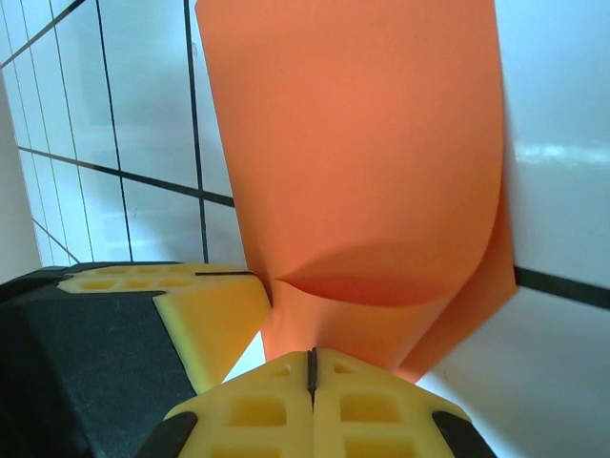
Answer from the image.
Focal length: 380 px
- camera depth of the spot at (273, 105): 11.6 cm
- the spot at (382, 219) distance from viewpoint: 9.5 cm
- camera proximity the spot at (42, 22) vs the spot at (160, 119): the spot at (160, 119)
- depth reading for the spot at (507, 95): 6.9 cm
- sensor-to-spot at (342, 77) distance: 9.5 cm
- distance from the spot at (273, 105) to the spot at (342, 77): 2.9 cm
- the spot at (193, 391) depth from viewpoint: 10.9 cm
